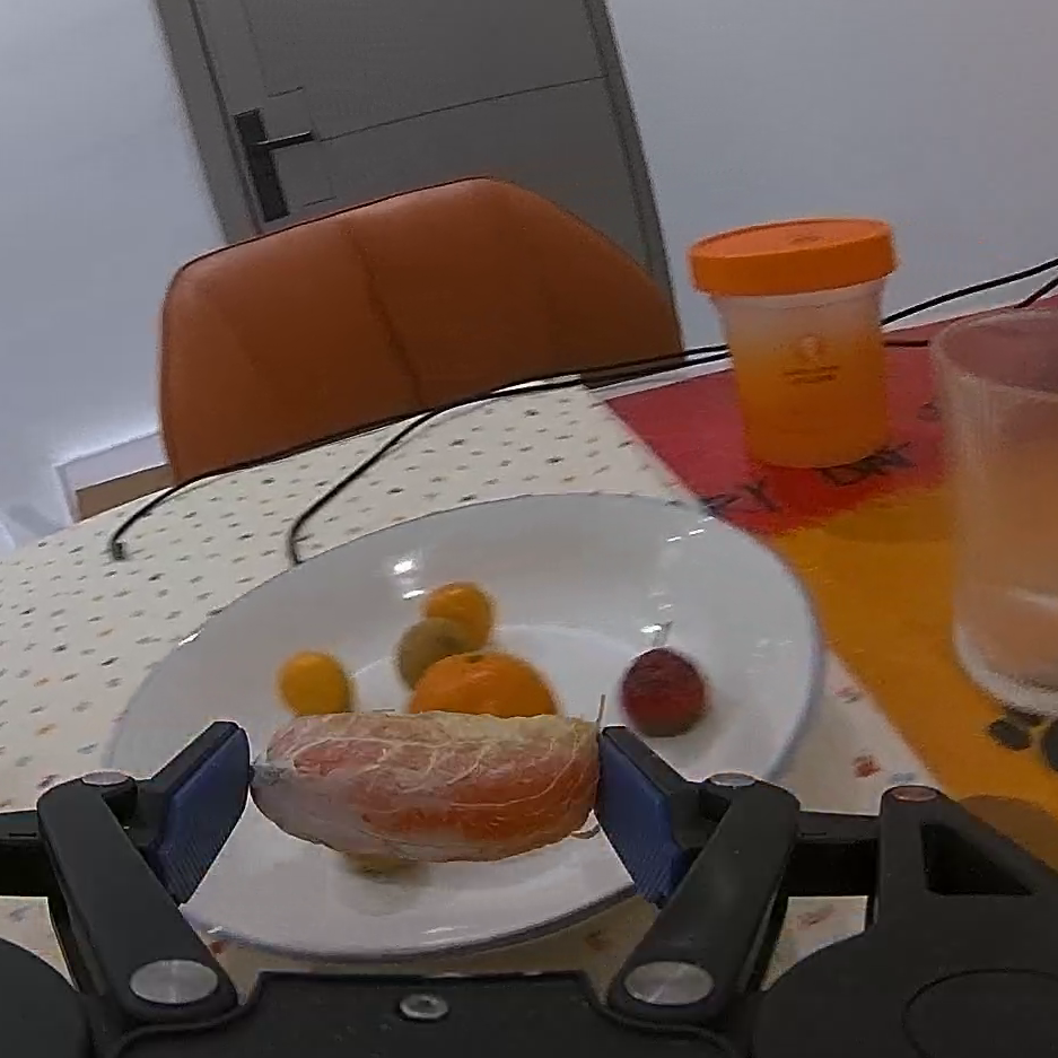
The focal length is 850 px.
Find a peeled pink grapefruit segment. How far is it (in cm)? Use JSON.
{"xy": [427, 785], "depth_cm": 12.0}
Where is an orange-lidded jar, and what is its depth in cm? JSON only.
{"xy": [801, 335], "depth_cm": 33.9}
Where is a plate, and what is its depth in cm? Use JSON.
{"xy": [716, 584], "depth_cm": 24.8}
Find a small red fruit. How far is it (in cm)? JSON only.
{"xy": [662, 689], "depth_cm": 22.1}
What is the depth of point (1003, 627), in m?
0.193
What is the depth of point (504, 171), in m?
1.590
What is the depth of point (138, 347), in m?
1.667
